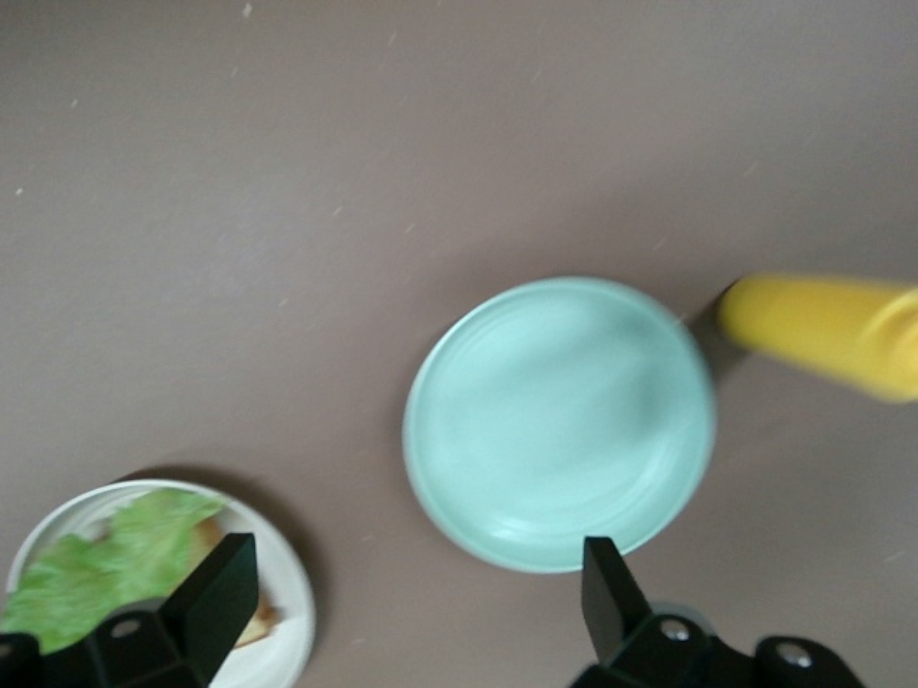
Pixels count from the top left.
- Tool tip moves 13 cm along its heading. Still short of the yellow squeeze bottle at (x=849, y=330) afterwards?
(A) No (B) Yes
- (A)
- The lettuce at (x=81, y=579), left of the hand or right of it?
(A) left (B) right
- (A)
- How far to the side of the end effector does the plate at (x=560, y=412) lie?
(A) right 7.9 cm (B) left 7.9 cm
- (A)
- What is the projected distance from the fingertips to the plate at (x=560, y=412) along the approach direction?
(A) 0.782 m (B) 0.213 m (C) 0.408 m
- (B)
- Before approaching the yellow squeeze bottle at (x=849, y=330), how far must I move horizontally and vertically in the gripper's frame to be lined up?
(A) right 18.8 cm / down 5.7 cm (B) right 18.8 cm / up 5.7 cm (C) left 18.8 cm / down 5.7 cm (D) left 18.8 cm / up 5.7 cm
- (B)
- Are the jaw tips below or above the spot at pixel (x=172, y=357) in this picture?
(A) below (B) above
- (A)
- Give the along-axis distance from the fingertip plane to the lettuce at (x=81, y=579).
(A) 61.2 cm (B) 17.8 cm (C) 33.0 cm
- (B)
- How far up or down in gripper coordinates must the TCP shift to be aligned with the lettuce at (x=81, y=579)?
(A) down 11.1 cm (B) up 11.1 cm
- (A)
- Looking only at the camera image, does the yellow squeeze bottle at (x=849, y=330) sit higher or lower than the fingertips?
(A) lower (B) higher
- (B)
